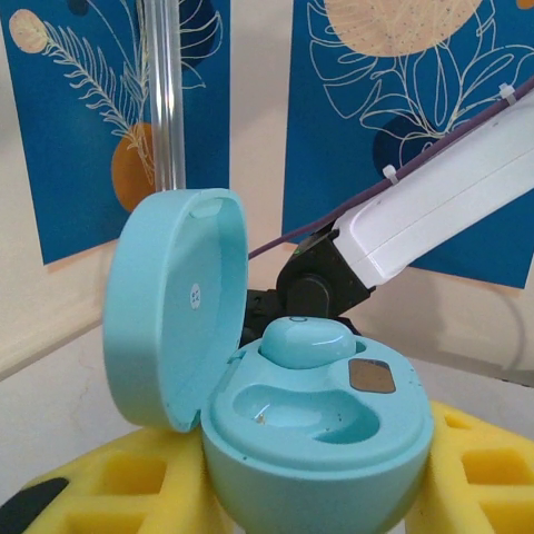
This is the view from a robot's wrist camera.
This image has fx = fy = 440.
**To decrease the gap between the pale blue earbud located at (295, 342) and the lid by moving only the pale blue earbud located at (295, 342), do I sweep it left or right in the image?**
left

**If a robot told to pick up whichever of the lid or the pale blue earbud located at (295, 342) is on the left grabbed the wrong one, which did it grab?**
the pale blue earbud

